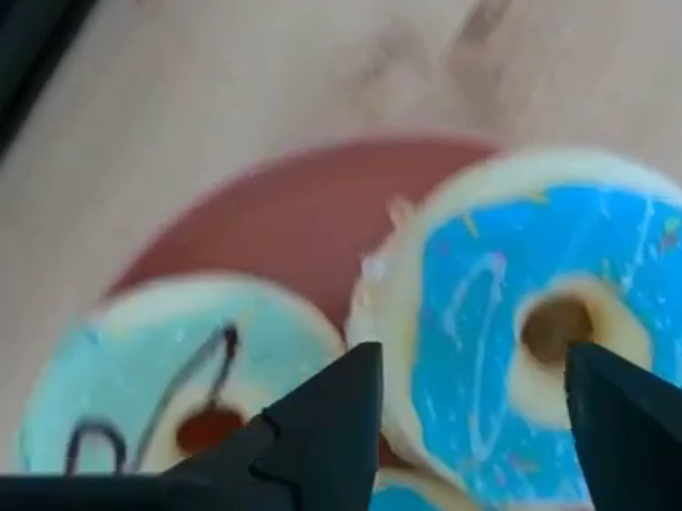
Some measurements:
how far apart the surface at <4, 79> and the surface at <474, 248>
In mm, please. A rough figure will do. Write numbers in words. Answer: One hundred forty millimetres.
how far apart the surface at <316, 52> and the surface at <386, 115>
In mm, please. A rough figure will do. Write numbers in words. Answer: Twenty-eight millimetres.
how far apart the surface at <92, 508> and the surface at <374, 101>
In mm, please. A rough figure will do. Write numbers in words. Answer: One hundred fifty-nine millimetres.
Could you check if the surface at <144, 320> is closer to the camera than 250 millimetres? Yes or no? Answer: Yes.
